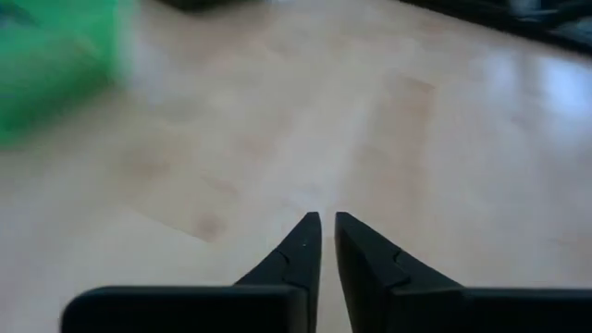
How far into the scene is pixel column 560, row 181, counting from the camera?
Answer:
22.1 cm.
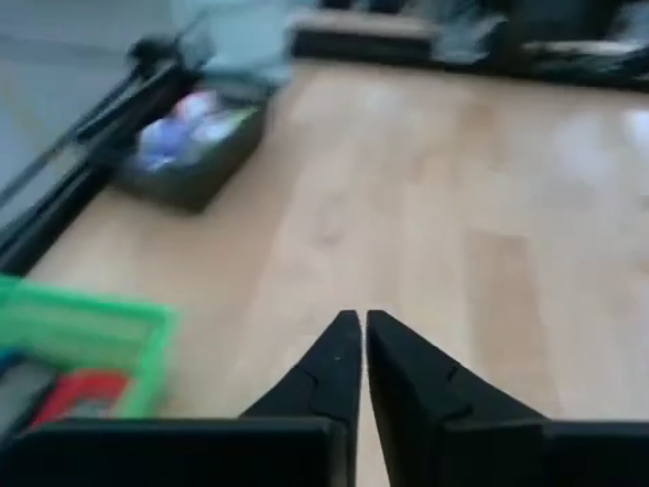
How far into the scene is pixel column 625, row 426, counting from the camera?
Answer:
3.5 cm.
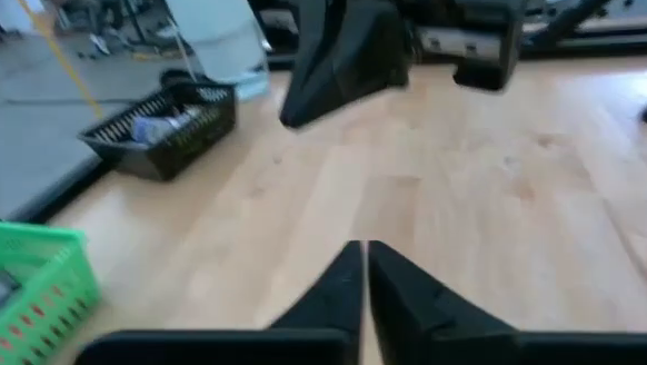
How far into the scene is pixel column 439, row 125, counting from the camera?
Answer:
39.7 cm.
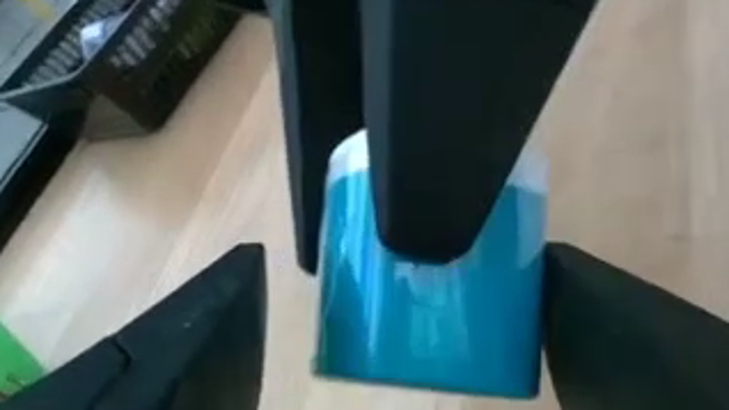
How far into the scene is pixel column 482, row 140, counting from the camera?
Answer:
9.0 cm.
